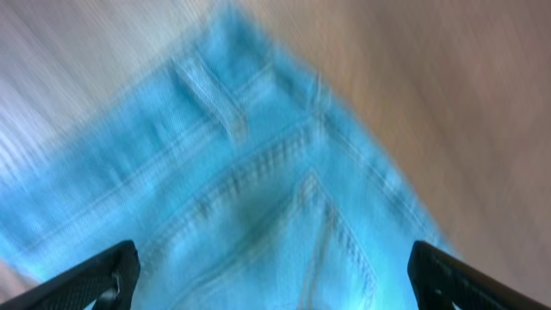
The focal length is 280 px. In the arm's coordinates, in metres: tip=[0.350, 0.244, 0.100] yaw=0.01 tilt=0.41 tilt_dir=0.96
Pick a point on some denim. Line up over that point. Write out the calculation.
Denim: pixel (230, 170)
Where the gripper would land: (236, 182)
Error right in the picture: about -0.004 m
Error up in the picture: about 0.009 m
Picture right, in the arm's axes = (cos(yaw), sin(yaw)) = (cos(0.01), sin(0.01)) = (1.000, 0.010)
Picture up, in the arm's axes = (-sin(yaw), cos(yaw)) = (-0.010, 1.000)
Move = error right * picture right + error up * picture up = -0.004 * (1.000, 0.010) + 0.009 * (-0.010, 1.000) = (-0.004, 0.009) m
Target = tip + move = (0.350, 0.244) + (-0.004, 0.009) = (0.346, 0.253) m
Distance to move = sqrt((-0.004)^2 + 0.009^2) = 0.010 m
Already lined up (within 0.02 m)? 0.010 < 0.02, so yes
